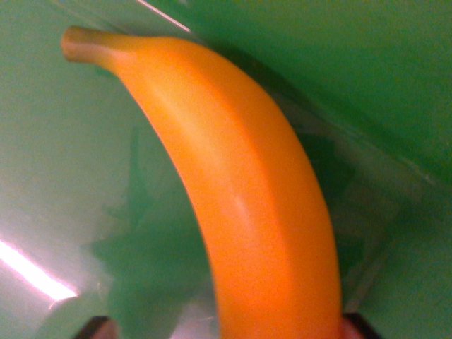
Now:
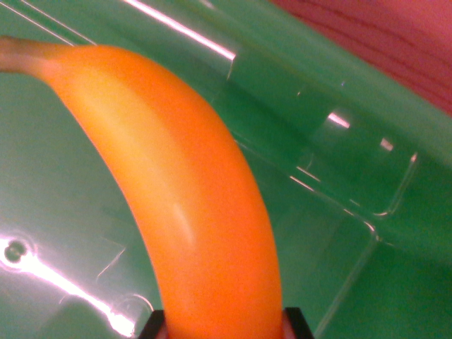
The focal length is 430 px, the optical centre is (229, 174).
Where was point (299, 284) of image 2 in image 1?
[387, 322]
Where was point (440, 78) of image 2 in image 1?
out of view
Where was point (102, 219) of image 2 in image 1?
[71, 217]
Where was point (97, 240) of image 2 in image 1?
[62, 251]
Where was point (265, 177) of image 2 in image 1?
[335, 150]
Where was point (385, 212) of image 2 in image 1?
out of view
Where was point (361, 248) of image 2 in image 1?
out of view
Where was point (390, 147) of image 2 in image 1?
out of view
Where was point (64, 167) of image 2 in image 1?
[8, 132]
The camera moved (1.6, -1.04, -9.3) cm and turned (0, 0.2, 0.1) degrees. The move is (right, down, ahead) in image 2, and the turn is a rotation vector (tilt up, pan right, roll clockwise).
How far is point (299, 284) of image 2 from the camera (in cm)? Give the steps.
In image 1: (387, 322)
Lens distortion: small
With the camera's turn undone = (387, 322) rotated by (0, -0.2, -0.1) degrees = (386, 322)
Parallax in x = 386 - 299 = 87 px
Pixels from centre = 386 - 229 = 157 px
Depth = (focal length * move right - pixels from centre * move ahead) / parallax = (430 * 1.6 - 157 * (-9.3)) / 87 = (688 - (-1460.1)) / 87 = 2148.1 / 87 = 24.7 cm
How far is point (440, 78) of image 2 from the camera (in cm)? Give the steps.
In image 1: out of view, so can't triangulate
Depth by eye: about 24.3 cm
